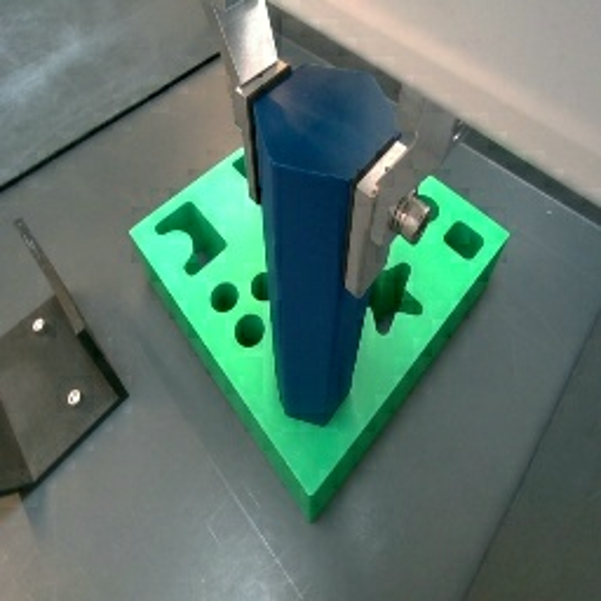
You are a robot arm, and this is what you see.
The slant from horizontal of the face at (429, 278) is 0°.
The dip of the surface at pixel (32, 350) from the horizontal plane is 1°.
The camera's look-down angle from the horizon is 53°.
